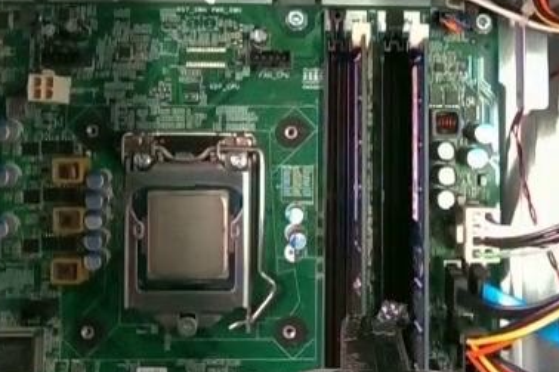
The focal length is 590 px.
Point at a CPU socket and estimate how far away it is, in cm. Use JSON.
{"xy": [191, 200], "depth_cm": 21.5}
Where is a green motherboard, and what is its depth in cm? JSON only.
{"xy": [102, 179], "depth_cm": 21.3}
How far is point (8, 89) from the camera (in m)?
0.221
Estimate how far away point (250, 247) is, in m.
0.217
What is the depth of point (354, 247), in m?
0.221
